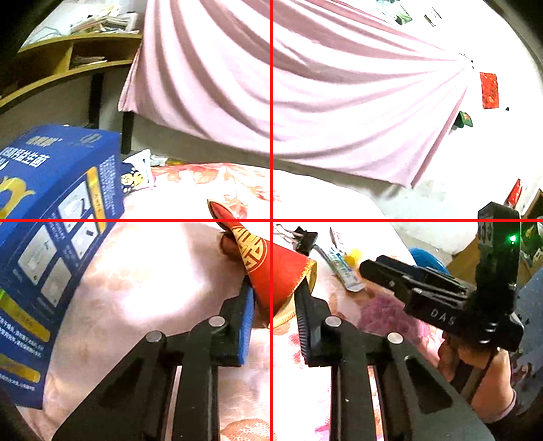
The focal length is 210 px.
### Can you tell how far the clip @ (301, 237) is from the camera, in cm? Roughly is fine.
22 cm or so.

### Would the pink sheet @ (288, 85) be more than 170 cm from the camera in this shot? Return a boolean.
false

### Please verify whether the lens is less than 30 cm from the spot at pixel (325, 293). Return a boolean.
true

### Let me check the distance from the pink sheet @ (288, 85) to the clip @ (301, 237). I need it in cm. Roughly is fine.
approx 92 cm

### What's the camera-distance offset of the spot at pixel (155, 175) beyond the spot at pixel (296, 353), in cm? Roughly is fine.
Roughly 10 cm.

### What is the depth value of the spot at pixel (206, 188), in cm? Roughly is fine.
Somewhere near 24 cm.

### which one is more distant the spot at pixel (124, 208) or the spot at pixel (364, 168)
The spot at pixel (364, 168) is more distant.

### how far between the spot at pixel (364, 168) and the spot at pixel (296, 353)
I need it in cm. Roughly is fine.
Roughly 119 cm in a straight line.

